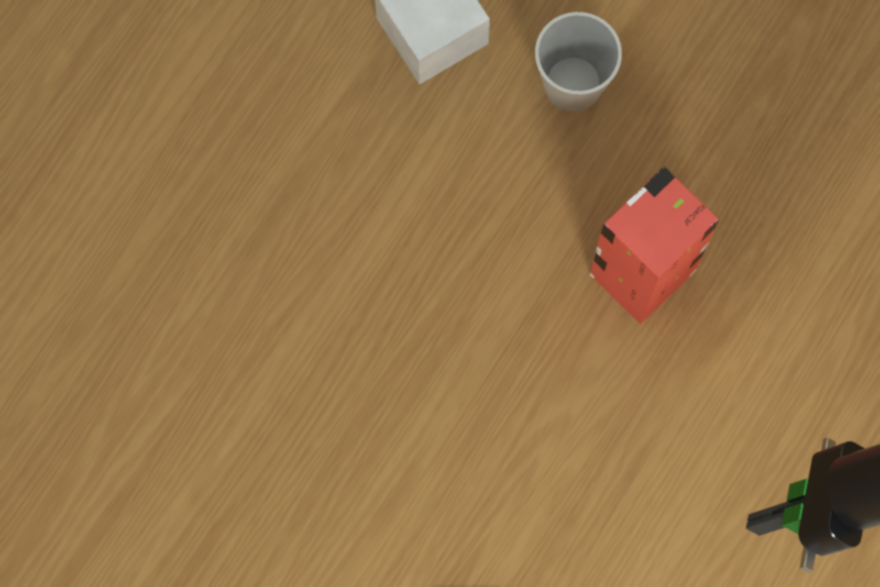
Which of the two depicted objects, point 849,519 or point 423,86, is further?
point 423,86

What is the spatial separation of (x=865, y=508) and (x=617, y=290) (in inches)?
17.98

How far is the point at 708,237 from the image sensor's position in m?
1.90

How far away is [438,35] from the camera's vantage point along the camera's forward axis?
6.596 feet

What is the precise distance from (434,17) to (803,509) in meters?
0.61

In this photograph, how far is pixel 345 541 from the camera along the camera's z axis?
1.98 metres

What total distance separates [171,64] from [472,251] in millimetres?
331

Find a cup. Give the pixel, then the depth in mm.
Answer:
[577,60], 2073 mm

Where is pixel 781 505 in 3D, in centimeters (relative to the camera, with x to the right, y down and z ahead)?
(25.6, 15.9, 168.4)

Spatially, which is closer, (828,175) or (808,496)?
(808,496)

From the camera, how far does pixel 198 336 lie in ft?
6.62

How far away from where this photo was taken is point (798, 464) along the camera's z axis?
199.0 centimetres

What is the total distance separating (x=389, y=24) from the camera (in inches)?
80.40

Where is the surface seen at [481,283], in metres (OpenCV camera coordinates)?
(0.038, -0.009, 2.028)

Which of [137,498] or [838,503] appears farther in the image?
[137,498]

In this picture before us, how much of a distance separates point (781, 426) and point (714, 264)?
159 millimetres

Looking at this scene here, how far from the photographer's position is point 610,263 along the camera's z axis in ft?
6.36

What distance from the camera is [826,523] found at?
161.0 cm
